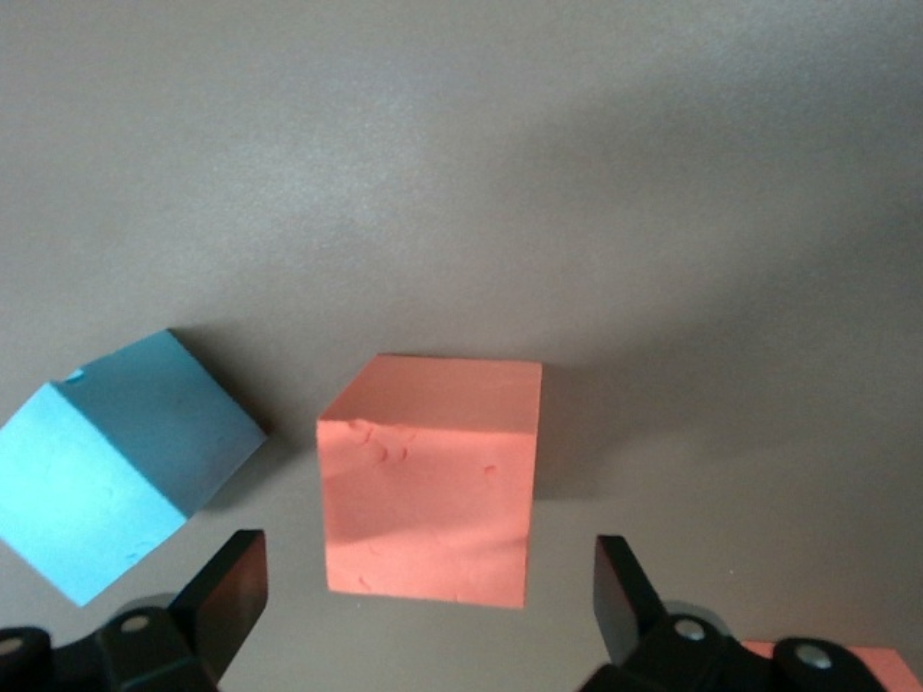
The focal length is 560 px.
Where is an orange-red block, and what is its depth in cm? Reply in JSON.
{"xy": [431, 483], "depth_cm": 15.8}
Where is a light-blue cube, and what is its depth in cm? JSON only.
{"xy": [116, 466], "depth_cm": 17.0}
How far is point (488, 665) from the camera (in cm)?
25.4
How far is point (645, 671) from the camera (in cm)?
9.3
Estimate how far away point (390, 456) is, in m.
0.156
